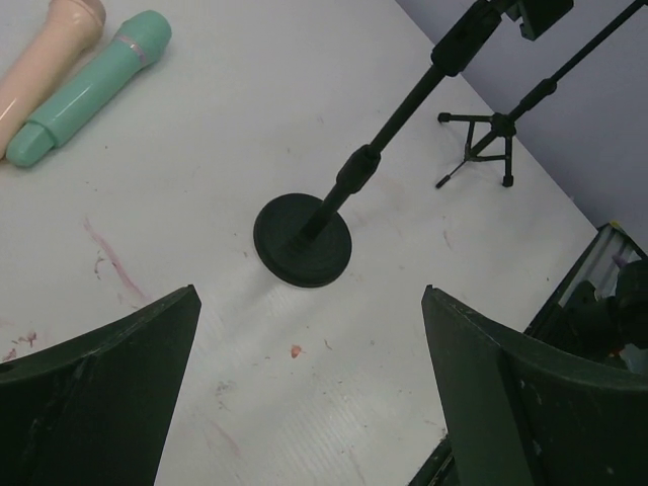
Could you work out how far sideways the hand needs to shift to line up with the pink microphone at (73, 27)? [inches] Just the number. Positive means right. -9.7
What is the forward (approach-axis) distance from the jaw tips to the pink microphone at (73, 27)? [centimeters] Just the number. 33.7
